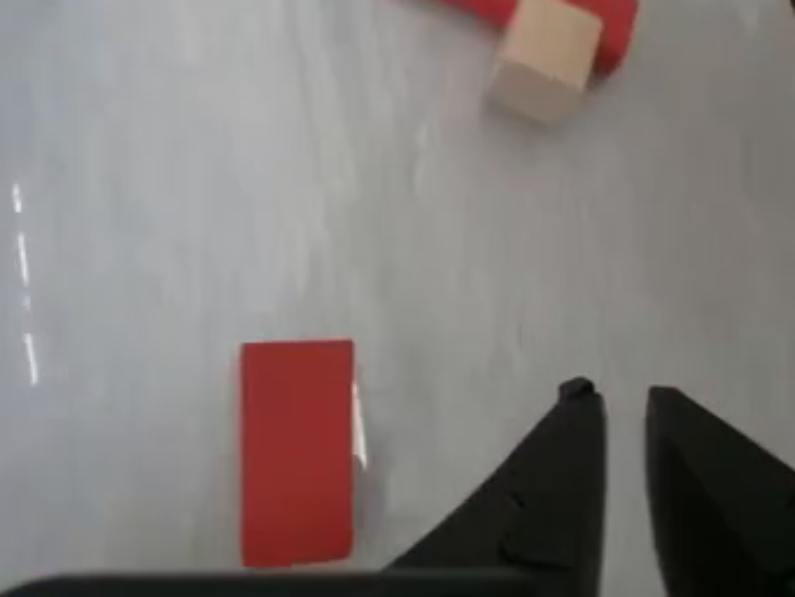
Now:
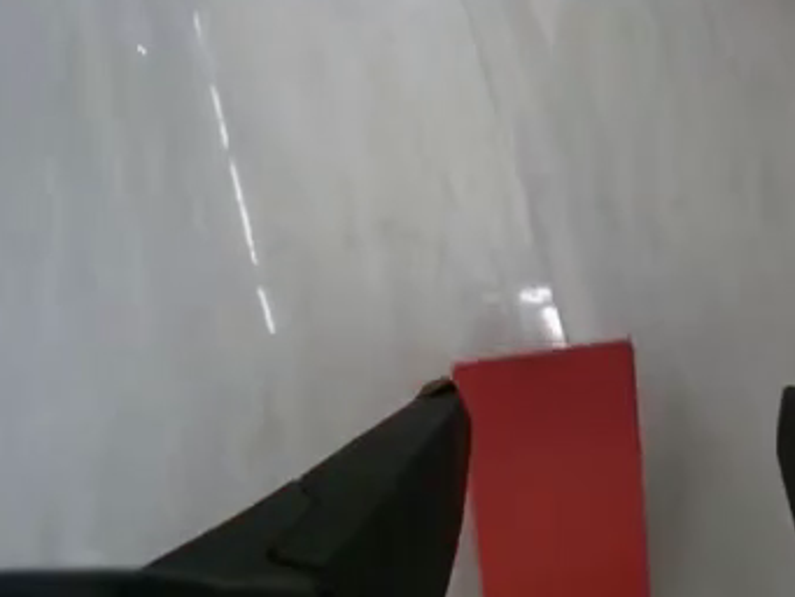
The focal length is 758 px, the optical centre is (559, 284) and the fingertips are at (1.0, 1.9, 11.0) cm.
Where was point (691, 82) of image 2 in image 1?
[423, 201]
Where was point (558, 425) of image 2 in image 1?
[304, 393]
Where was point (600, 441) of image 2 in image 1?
[327, 404]
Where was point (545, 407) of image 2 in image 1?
[298, 382]
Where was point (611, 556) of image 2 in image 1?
[327, 474]
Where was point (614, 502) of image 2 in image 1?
[333, 444]
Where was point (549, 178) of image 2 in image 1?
[323, 254]
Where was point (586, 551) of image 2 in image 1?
[311, 469]
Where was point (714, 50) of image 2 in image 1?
[440, 181]
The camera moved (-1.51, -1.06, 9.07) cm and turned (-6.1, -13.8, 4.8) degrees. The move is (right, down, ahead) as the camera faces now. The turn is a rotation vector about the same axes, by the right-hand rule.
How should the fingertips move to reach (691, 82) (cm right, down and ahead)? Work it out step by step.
In image 1: (423, 201)
Lens distortion: small
Corrected for the turn = (423, 201) rotated by (6.1, 13.8, -4.8) degrees = (596, 124)
Parallax in x = 596 − 691 = -95 px
Pixels from centre = 596 − 559 = 37 px
Depth = (focal length × move right − pixels from centre × move ahead) ÷ parallax = (758 × (-1.51) − 37 × 9.07) ÷ (-95) = (-1144.58 − 335.59) ÷ (-95) = -1480.17 ÷ (-95) = 15.6 cm
Right of the camera = (x − centre x) × depth ÷ focal length = (691 − 559) × 15.6 ÷ 758 = 2.7 cm
Down from the camera = (y − centre y) × depth ÷ focal length = (82 − 284) × 15.6 ÷ 758 = -4.2 cm
Offset = (right, down, depth) − fingertips = (2.7, -4.2, 15.6) − (1.0, 1.9, 11.0) = (1.7, -6.1, 4.6) cm
Between the fingers? no
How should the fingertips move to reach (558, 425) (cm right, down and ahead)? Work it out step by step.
In image 1: (304, 393)
Lens distortion: small
Corrected for the turn = (304, 393) rotated by (6.1, 13.8, -4.8) degrees = (503, 320)
Parallax in y = 320 − 425 = -105 px
Pixels from centre = 320 − 284 = 36 px
Depth = (focal length × move down − pixels from centre × move ahead) ÷ parallax = (758 × (-1.06) − 36 × 9.07) ÷ (-105) = (-803.48 − 326.52) ÷ (-105) = -1130 ÷ (-105) = 10.8 cm
Right of the camera = (x − centre x) × depth ÷ focal length = (558 − 559) × 10.8 ÷ 758 = 0.0 cm
Down from the camera = (y − centre y) × depth ÷ focal length = (425 − 284) × 10.8 ÷ 758 = 2.0 cm
Offset = (right, down, depth) − fingertips = (0.0, 2.0, 10.8) − (1.0, 1.9, 11.0) = (-1.0, 0.1, -0.2) cm
Between the fingers? yes
